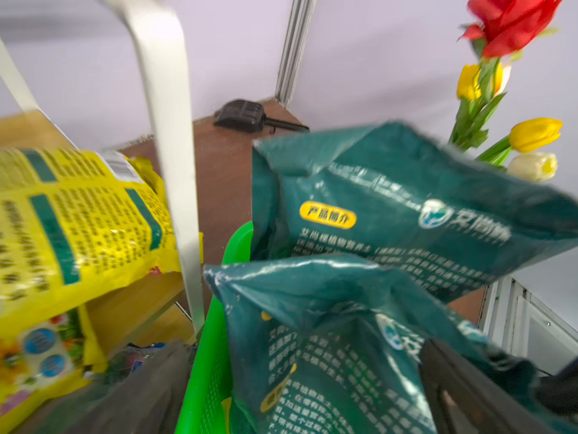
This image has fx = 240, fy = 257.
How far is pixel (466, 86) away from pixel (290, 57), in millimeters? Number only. 485
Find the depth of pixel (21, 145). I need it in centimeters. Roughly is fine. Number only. 20
